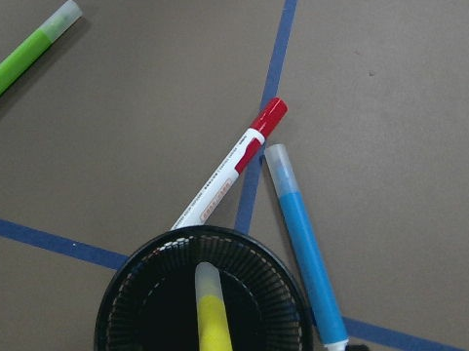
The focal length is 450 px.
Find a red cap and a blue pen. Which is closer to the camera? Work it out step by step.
Red cap: at (274, 111), depth ~ 32.4 cm
Blue pen: at (332, 333), depth ~ 26.4 cm
Compare the depths: 26.4 < 32.4
Answer: blue pen
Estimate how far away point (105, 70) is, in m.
0.346
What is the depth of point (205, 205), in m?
0.293
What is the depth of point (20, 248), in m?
0.289
